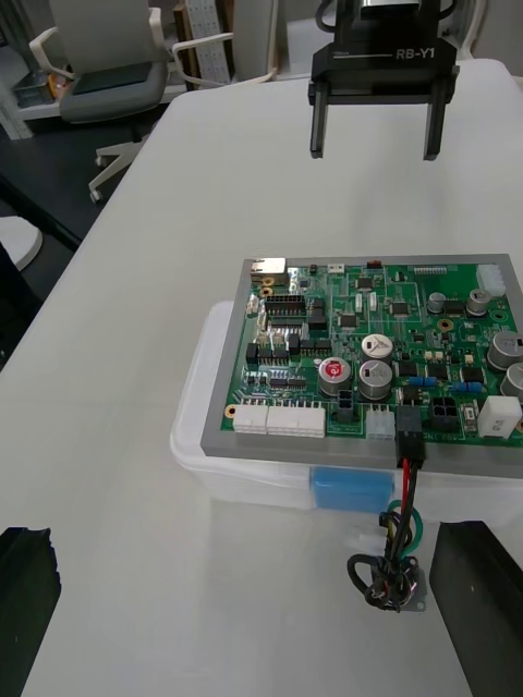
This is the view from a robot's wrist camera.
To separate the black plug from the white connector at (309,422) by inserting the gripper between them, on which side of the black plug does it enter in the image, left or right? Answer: left
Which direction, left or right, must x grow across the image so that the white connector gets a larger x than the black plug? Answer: left
